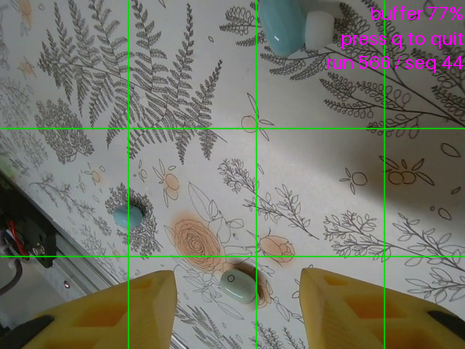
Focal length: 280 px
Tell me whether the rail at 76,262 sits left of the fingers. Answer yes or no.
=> Yes.
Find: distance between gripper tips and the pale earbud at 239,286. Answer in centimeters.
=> Approx. 6.9 centimetres.
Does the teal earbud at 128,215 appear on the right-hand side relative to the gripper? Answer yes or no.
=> No.
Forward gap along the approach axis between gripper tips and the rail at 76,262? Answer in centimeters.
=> Approx. 16.5 centimetres.
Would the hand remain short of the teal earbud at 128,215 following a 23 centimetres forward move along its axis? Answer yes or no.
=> No.
